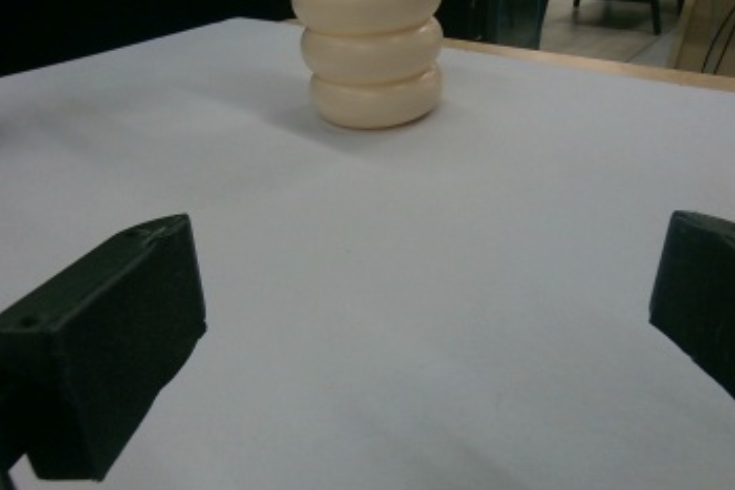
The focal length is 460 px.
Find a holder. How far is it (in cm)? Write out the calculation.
Pixel: (376, 55)
Edges: (303, 57), (437, 57)
Apparent size = 437 - 303 = 134 px
True size: about 9.4 cm
Distance = focal length * true size / apparent size = 460 * 9.4 / 134 = 32.3 cm
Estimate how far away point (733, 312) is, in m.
0.07
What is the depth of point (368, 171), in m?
0.28
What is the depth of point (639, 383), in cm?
15.3
